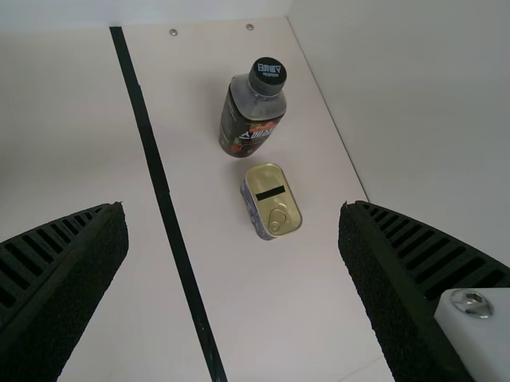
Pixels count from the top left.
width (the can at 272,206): 6.4 centimeters
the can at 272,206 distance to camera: 42.0 centimeters
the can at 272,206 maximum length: 9.8 centimeters
